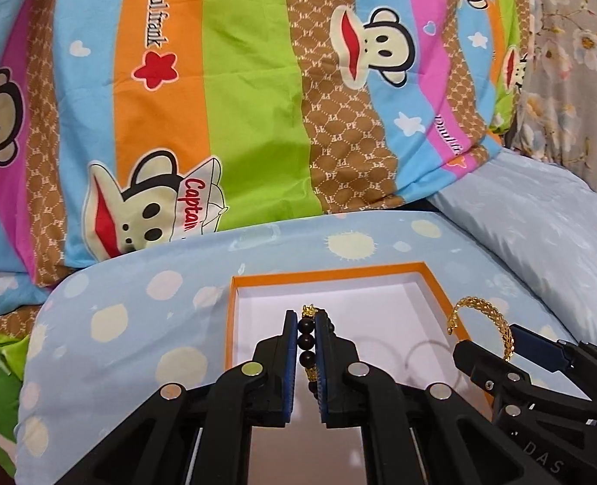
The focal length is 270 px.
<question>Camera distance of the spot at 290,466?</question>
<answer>I'd estimate 14.0 cm.</answer>
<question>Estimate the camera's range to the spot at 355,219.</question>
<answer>Depth: 38.3 cm.</answer>
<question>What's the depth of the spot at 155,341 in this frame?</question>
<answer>Close to 21.5 cm.</answer>
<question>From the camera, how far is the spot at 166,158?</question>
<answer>Depth: 30.9 cm.</answer>
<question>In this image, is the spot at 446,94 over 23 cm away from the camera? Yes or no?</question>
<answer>Yes</answer>
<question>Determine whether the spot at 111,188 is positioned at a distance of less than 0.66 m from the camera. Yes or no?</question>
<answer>Yes</answer>
